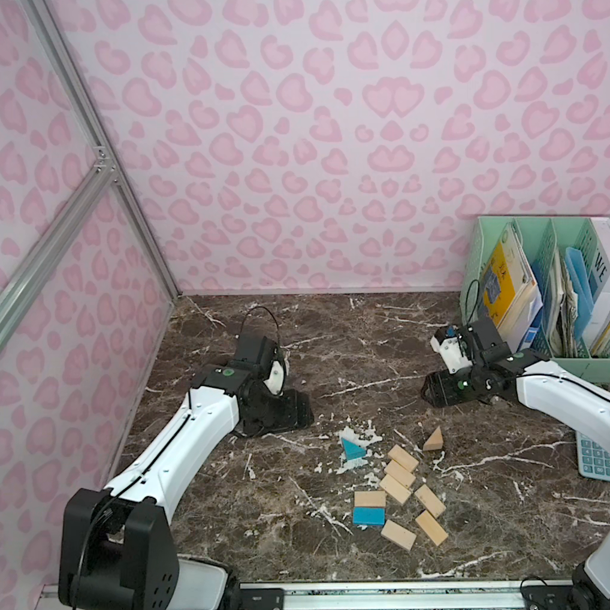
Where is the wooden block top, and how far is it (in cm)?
(398, 454), 92.2 cm
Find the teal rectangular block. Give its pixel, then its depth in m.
(360, 516), 0.844 m
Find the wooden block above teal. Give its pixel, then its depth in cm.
(364, 500), 86.4 cm
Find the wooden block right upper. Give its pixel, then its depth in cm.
(423, 493), 87.3 cm
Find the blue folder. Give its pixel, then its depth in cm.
(577, 271), 92.2 cm
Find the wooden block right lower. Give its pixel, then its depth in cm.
(437, 534), 82.4 cm
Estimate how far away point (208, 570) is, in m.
0.616
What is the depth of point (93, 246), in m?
0.937
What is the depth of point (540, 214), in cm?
110.1
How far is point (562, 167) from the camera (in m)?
1.003
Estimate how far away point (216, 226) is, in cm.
111.1
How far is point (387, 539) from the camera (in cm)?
82.6
